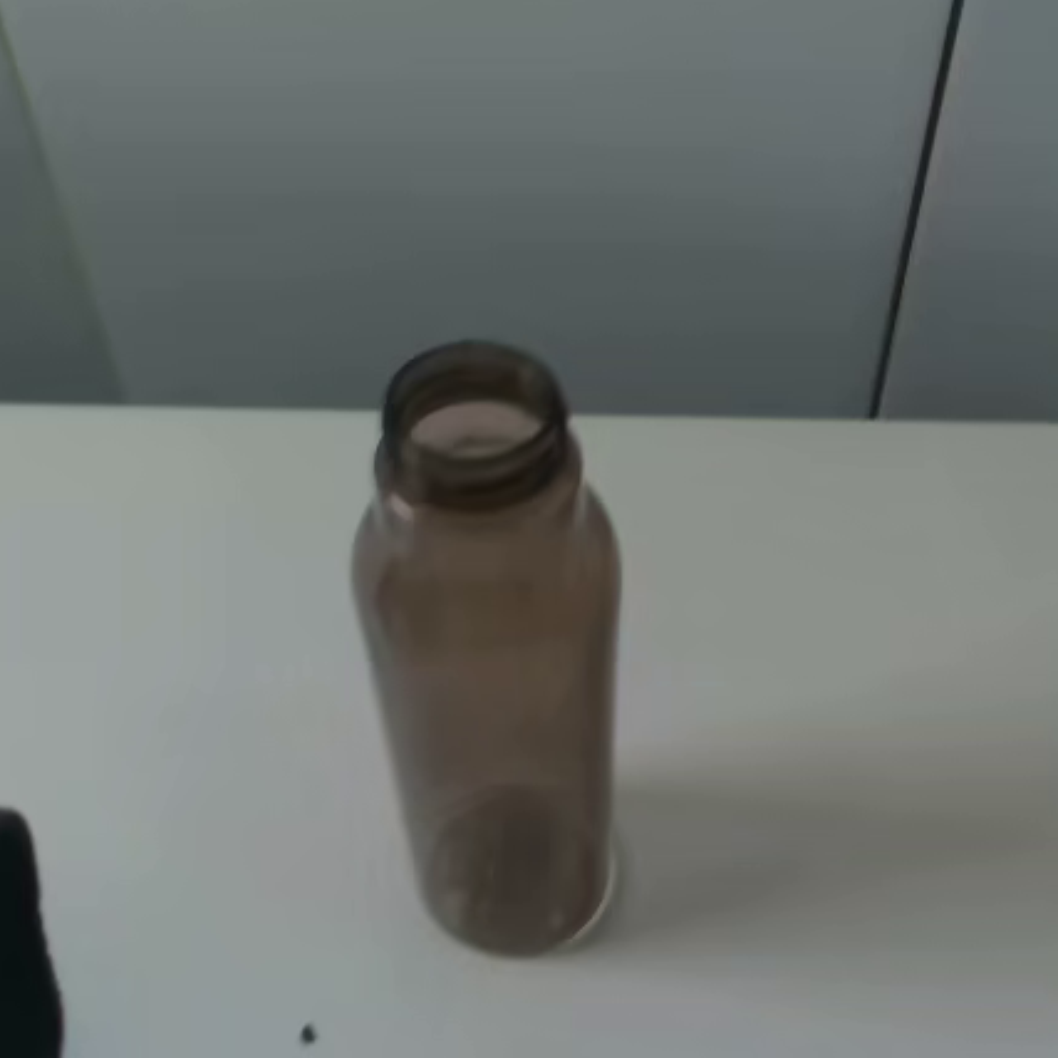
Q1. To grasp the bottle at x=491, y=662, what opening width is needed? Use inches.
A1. Approximately 2.3 inches.

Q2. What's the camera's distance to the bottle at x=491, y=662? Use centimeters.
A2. I'd say 33.9 centimeters.

